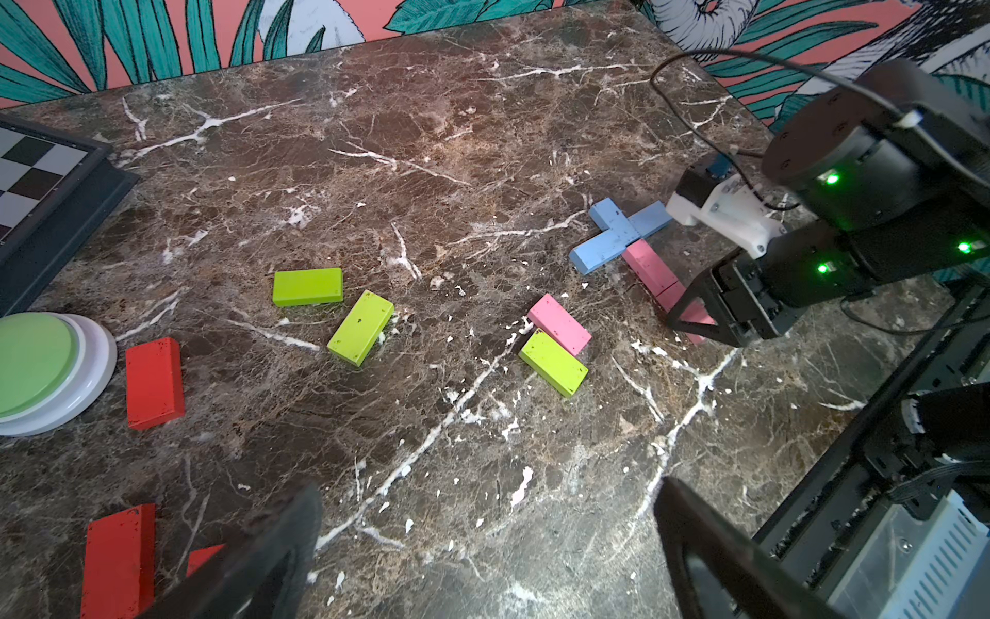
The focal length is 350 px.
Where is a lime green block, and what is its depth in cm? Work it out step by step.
Position in the image: (555, 364)
Endpoints: (528, 341), (579, 385)
Span in the image = sqrt((579 - 528)^2 + (385 - 341)^2) = 67 px
Physical span ≈ 6.1 cm
Distance = focal length * physical span / span in the image = 350 * 6.1 / 67 = 31.9 cm
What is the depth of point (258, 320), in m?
0.315
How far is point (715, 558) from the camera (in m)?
0.072
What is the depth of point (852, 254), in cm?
22.8
